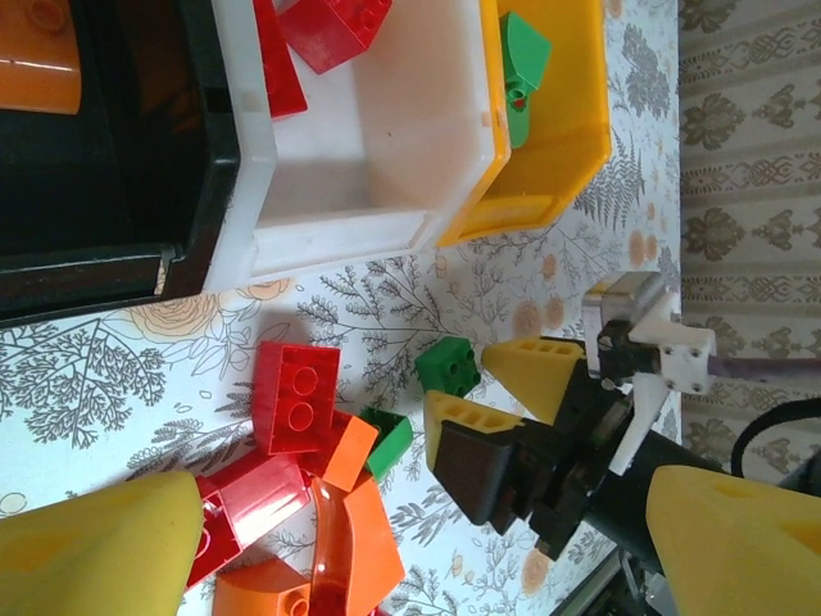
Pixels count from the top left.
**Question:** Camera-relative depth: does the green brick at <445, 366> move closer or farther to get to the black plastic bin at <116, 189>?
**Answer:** Closer

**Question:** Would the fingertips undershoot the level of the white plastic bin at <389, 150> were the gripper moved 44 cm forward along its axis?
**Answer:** No

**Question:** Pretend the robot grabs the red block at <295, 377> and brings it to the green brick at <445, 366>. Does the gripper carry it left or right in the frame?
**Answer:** Right

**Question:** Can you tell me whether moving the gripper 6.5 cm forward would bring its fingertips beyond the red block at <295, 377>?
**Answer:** No

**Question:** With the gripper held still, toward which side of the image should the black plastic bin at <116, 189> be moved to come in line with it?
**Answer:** Right

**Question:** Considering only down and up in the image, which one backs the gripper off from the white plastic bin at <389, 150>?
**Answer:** Down

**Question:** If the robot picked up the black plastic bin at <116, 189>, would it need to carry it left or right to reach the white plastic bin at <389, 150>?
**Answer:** Right

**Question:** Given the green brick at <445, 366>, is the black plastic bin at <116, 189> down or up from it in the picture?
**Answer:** Up

